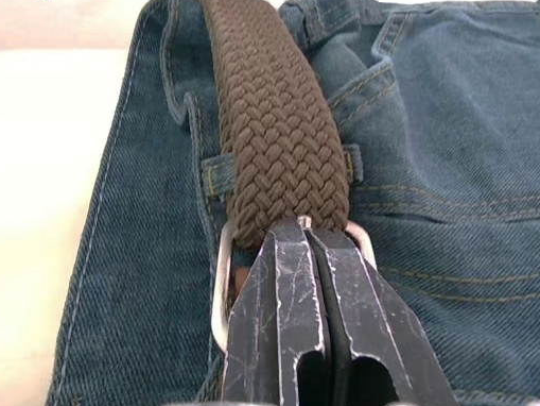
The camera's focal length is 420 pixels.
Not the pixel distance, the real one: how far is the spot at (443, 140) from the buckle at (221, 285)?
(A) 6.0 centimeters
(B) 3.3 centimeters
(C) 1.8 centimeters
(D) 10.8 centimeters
(D)
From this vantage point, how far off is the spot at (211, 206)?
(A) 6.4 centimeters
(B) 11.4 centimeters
(B)
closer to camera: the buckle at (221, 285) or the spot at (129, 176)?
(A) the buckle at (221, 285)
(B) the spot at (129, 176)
(A)
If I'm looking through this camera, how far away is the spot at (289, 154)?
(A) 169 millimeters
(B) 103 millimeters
(B)
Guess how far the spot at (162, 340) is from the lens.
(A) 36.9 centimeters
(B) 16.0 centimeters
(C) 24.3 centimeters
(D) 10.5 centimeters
(D)
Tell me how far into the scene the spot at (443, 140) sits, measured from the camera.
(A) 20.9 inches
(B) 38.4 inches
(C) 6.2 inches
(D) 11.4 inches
(C)
